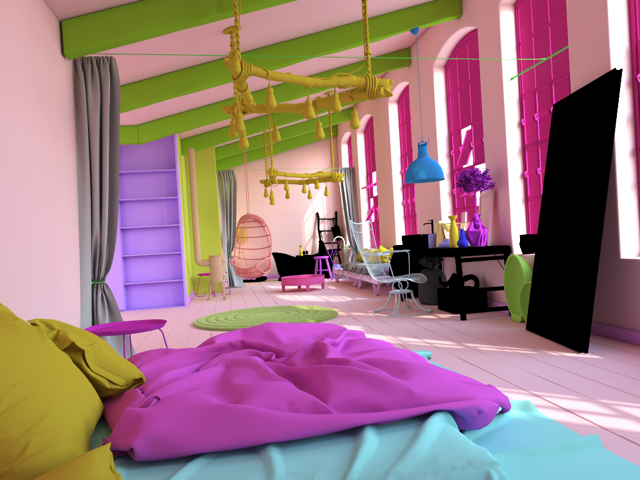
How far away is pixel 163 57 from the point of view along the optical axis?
6.11 metres

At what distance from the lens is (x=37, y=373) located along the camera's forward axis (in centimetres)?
202

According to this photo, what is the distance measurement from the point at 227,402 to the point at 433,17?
6.38m

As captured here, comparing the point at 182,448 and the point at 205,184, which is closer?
the point at 182,448

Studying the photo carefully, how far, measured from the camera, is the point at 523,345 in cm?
477

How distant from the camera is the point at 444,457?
200 centimetres

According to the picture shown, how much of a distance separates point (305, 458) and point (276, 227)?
1324 centimetres

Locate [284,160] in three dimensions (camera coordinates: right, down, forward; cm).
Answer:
(-97, -236, 1519)

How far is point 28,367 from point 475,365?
3131 millimetres

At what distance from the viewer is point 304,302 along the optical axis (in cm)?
904

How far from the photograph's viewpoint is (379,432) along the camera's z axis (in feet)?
7.34

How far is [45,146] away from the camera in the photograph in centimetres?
400

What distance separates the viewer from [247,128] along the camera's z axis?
10823mm

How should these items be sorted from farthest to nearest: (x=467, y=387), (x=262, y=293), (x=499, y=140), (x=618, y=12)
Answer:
(x=262, y=293)
(x=499, y=140)
(x=618, y=12)
(x=467, y=387)

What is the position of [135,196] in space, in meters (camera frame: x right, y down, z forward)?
(-3.17, -0.86, 9.52)

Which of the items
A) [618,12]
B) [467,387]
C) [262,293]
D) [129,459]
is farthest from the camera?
[262,293]

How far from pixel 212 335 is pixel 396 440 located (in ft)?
14.3

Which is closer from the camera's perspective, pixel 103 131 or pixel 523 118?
pixel 103 131

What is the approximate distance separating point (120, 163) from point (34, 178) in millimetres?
6039

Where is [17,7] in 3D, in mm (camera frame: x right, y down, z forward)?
(-1956, -1545, 3581)

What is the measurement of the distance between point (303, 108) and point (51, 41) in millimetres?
2396

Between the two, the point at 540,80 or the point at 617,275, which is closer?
the point at 617,275

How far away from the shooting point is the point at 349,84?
16.6 ft
